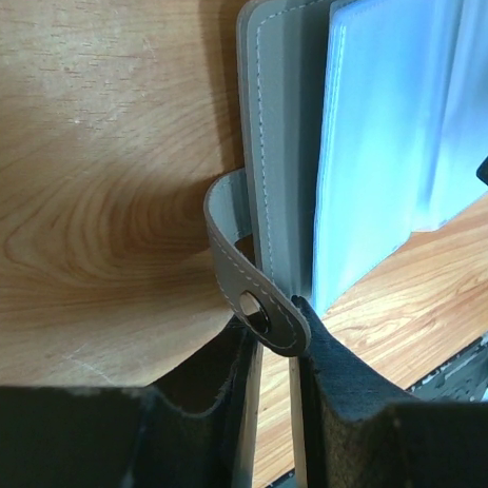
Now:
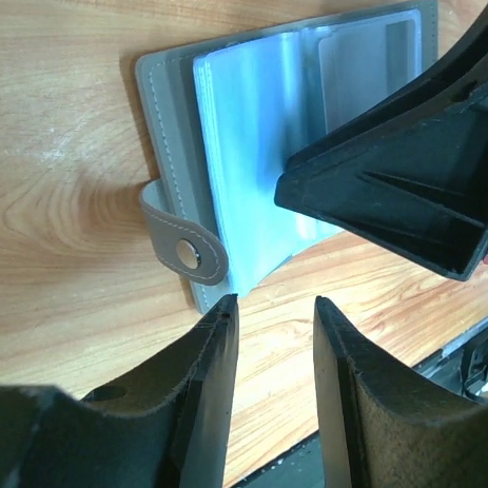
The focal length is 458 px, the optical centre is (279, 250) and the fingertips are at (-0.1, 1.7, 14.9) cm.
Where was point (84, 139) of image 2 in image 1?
[123, 132]
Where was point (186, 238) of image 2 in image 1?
[253, 294]
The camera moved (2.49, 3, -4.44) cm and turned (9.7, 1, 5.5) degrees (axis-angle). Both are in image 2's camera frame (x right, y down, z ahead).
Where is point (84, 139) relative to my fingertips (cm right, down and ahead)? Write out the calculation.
In image 1: (123, 132)
Lens distortion: small
Without the rotation = (123, 132) rotated by (-9.7, -1, -5.5) degrees = (111, 227)
Parallax in y = 227 − 139 = 88 px
Pixels from centre = 227 − 250 = -23 px
Depth = (focal length × move down − pixels from centre × move ahead) / parallax = (458 × 3 − (-23) × (-4.44)) / 88 = (1374 − 102.12) / 88 = 1271.88 / 88 = 14.5 cm
Right of the camera = (x − centre x) × depth / focal length = (84 − 279) × 14.5 / 458 = -6.2 cm
Down from the camera = (y − centre y) × depth / focal length = (139 − 250) × 14.5 / 458 = -3.5 cm
Offset = (right, down, depth) − fingertips = (-6.2, -3.5, 14.5) − (-0.1, 1.7, 14.9) = (-6.1, -5.2, -0.4) cm
Would closing now pinch that exact spot? no
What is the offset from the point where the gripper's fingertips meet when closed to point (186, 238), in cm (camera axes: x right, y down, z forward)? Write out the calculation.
In image 1: (253, 294)
Lens distortion: small
Without the rotation = (253, 294) rotated by (-9.7, -1, -5.5) degrees = (252, 377)
Parallax in y = 377 − 238 = 139 px
Pixels from centre = 377 − 250 = 127 px
Depth = (focal length × move down − pixels from centre × move ahead) / parallax = (458 × 3 − 127 × (-4.44)) / 139 = (1374 − (-563.88)) / 139 = 1937.88 / 139 = 13.9 cm
Right of the camera = (x − centre x) × depth / focal length = (186 − 279) × 13.9 / 458 = -2.8 cm
Down from the camera = (y − centre y) × depth / focal length = (238 − 250) × 13.9 / 458 = -0.4 cm
Offset = (right, down, depth) − fingertips = (-2.8, -0.4, 13.9) − (-0.1, 1.7, 14.9) = (-2.7, -2.1, -1.0) cm
Would closing now pinch that exact spot? no
